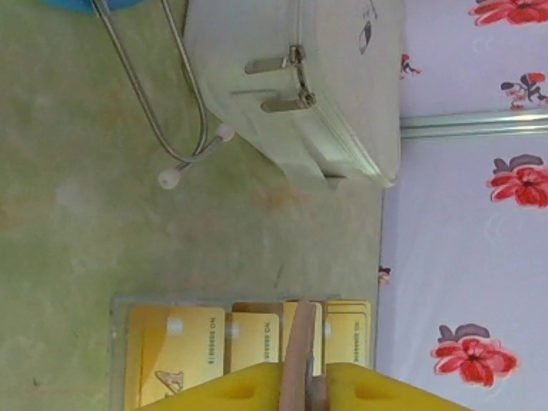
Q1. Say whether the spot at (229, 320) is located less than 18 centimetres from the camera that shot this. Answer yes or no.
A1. No.

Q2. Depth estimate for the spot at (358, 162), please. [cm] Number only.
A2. 45.8

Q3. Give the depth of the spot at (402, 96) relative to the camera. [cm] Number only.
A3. 86.4

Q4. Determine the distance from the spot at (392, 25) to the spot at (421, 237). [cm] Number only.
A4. 43.8

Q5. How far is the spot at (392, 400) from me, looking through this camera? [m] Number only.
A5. 0.077

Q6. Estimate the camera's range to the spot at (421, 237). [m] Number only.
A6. 0.900

